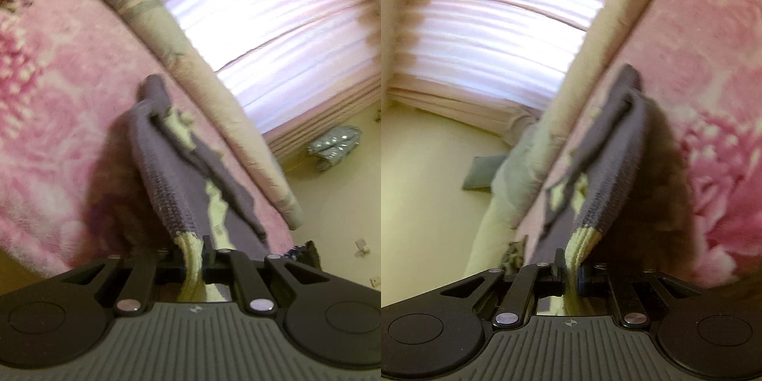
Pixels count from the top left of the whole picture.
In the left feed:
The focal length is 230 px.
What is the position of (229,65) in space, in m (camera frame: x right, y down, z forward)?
(0.340, -1.118, 1.774)

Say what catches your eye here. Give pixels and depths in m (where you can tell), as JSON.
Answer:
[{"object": "pink flowered blanket", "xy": [24, 119], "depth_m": 0.151}, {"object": "bright curtained window", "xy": [285, 52]}, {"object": "grey-purple knitted sweater", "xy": [166, 173]}, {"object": "beige rolled quilt", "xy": [209, 91], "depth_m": 0.774}, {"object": "silver bag", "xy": [334, 146], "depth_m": 2.030}]

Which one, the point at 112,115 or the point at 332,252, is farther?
the point at 332,252

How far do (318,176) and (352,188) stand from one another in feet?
1.519

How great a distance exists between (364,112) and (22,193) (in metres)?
3.034

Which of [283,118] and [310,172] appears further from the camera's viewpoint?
[310,172]

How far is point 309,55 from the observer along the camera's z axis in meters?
1.642

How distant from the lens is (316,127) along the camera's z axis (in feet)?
6.948

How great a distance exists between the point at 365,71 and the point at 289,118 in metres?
1.130

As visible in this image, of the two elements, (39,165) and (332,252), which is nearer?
(39,165)

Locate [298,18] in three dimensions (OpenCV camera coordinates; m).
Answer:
(0.967, -1.545, 1.410)

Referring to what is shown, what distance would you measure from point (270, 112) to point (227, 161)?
1.605 meters

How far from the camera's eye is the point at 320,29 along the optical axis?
1446mm

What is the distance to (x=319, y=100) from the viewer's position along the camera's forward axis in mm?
1941

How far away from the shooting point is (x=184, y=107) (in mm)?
656

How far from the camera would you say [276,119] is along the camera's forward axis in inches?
83.56

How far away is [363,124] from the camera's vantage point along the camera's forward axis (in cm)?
209.1

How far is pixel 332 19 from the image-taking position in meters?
1.344
